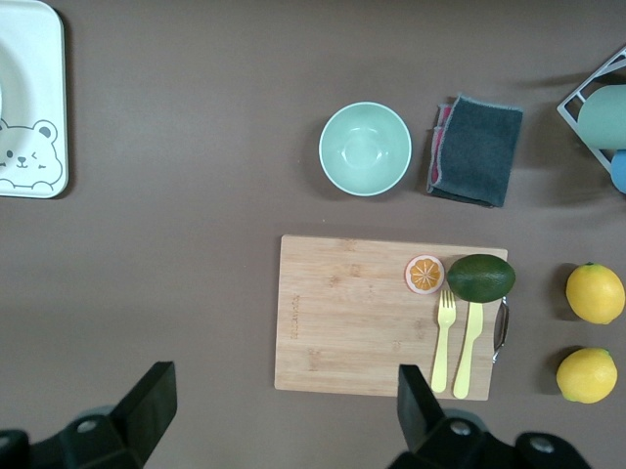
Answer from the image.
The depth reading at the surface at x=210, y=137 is 0.543 m.
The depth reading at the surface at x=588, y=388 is 0.528 m.
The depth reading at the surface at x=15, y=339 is 0.584 m.
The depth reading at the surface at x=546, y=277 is 0.564 m.
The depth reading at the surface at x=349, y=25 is 0.523 m.
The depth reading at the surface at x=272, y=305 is 0.573 m.
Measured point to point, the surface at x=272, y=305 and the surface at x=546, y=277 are 0.414 m apart.
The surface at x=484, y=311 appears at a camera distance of 0.557 m.
